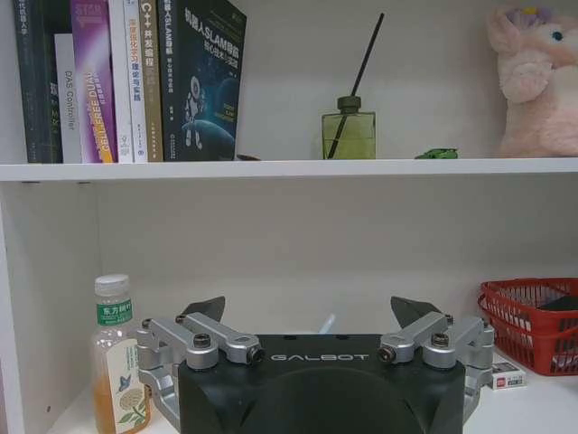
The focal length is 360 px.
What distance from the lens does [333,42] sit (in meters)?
0.638

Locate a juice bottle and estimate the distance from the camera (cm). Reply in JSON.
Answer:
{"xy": [115, 357], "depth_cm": 43.6}

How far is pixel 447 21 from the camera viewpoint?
0.652 m

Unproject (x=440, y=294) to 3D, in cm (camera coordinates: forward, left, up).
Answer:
(71.2, -30.2, -14.4)

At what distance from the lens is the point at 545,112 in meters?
0.547

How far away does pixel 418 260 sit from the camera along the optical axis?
0.700 m

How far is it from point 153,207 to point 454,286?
1.980ft

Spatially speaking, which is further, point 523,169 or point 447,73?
point 447,73

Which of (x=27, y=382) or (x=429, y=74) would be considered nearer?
(x=27, y=382)

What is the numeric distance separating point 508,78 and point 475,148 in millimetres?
168

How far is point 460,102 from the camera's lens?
675 mm

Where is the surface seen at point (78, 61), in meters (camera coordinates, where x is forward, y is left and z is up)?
(0.438, 0.262, 0.199)

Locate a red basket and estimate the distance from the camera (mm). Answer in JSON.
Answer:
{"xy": [532, 320], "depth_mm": 565}

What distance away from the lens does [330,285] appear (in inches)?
27.10

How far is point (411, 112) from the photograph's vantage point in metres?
0.670

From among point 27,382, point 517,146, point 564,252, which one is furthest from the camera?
point 564,252

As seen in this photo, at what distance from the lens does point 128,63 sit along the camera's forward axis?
440 mm

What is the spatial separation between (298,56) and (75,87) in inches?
14.34

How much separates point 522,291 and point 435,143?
352 mm
